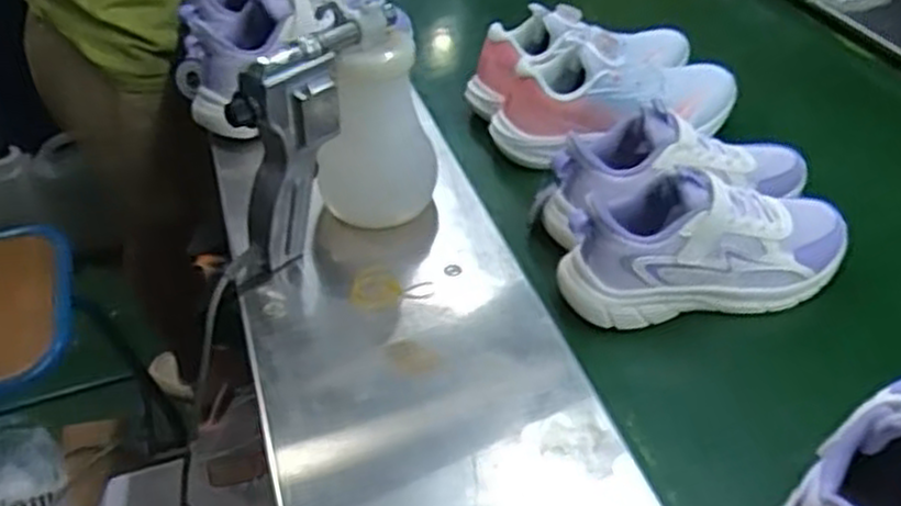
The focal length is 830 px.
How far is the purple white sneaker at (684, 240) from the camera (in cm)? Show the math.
Edge pixels: (557, 264), (848, 229)
True span across the line of sight: about 24.1 cm
Apparent span = sqrt((848 - 557)^2 + (264 - 229)^2) = 293 px
Distance from the camera = focal length * true span / apparent span = 830 * 24.1 / 293 = 68.3 cm
